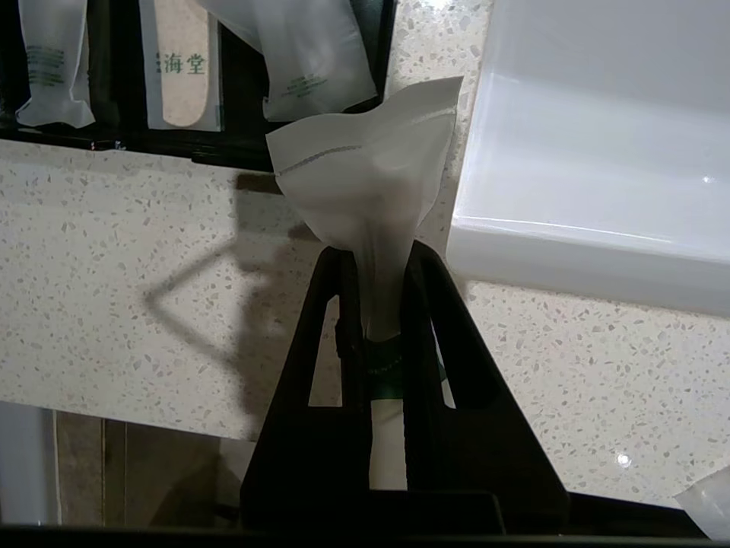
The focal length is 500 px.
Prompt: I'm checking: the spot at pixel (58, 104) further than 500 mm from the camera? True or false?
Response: false

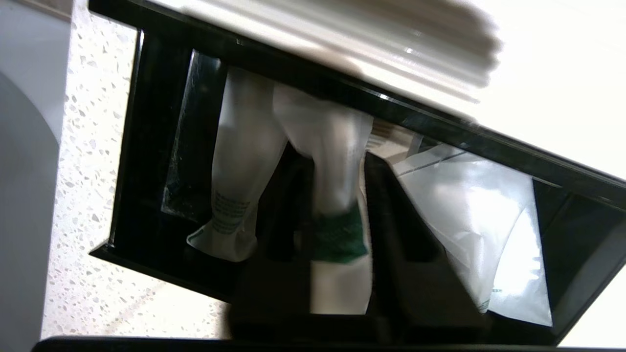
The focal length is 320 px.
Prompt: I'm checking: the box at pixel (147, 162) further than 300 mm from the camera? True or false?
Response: false

